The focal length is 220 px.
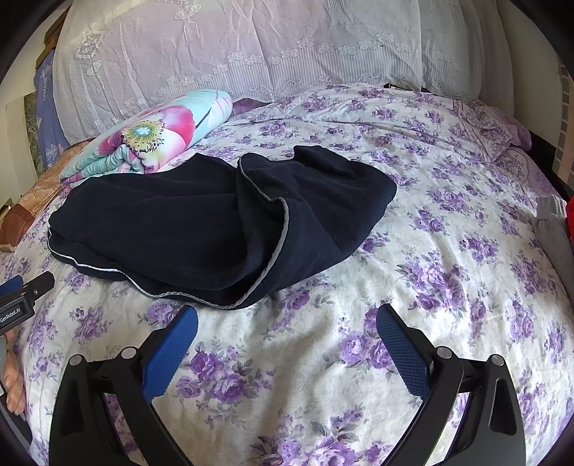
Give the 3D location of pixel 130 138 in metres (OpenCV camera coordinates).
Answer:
(-0.291, -0.195, 0.298)

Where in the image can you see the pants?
[215, 222]

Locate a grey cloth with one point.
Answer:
[553, 233]

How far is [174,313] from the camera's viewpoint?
161mm

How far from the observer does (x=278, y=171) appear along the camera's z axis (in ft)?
0.79

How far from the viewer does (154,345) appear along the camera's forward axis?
70 millimetres

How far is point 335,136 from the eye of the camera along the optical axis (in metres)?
0.44

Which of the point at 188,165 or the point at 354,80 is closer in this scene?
the point at 188,165

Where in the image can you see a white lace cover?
(250, 54)

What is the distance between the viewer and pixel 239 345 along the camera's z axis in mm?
141

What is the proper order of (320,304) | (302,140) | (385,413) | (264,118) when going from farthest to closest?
(264,118)
(302,140)
(320,304)
(385,413)

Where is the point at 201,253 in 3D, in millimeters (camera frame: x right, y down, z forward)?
(-76, 9, 185)

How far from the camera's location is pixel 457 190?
284mm

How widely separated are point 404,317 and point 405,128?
1.557ft

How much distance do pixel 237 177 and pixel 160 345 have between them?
0.24 m

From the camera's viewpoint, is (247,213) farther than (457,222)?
No

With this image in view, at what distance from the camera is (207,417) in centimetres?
10.0

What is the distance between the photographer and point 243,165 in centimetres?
27.8

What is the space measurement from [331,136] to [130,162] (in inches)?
16.53

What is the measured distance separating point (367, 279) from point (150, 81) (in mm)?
892
